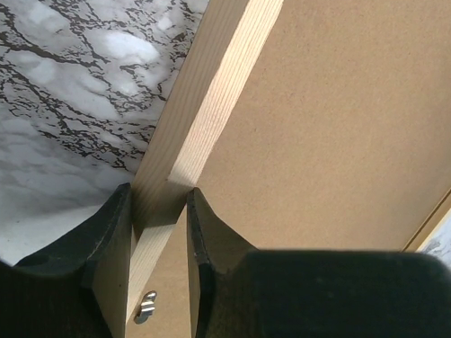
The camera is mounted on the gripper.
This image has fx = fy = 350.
1. Does the plain brown backing board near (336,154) lie left or right of the jaws?
right
2. Would the gripper still be short of the plain brown backing board after advancing 6.9cm in the direction it points?
no
